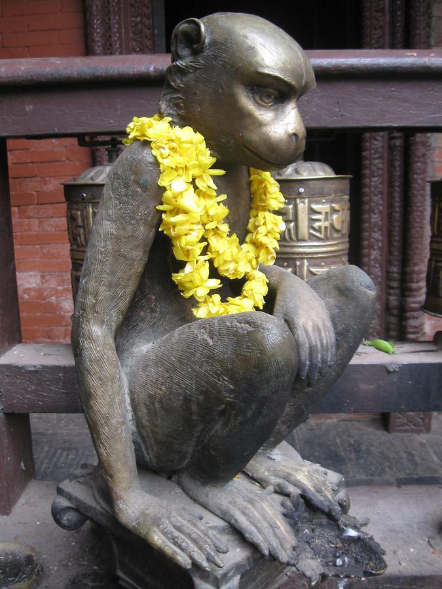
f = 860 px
(1) Straight-line distance, the bronze monkey statue at (213, 358) to the yellow flower garland at (208, 218) in cm? Roughly is fine. Answer in JSON.
Solution: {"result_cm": 20}
(2) Along the viewing direction, how far away is pixel (110, 76) in cm? Roughly is fine. Answer in JSON.
Solution: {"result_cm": 134}
(3) Determine whether pixel (336, 201) is positioned farther from the camera than pixel (144, 158). Answer in JSON.
Solution: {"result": true}
(4) What is the direct line distance between pixel (336, 201) and pixel (110, 76) in cm? Roughly is fine. Answer in JSON.
Solution: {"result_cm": 52}
(5) Could you check if the yellow flower garland at (208, 218) is closer to the camera than 200 cm? Answer in JSON.
Solution: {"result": true}
(6) Compute the norm of the vector from pixel (144, 158) to pixel (176, 354). (Unit: cm) Roughly is fine. Answer in JSON.
Solution: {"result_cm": 25}
(7) Let me know whether the bronze monkey statue at (213, 358) is farther from the camera than 80 cm. Answer in JSON.
Solution: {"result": true}
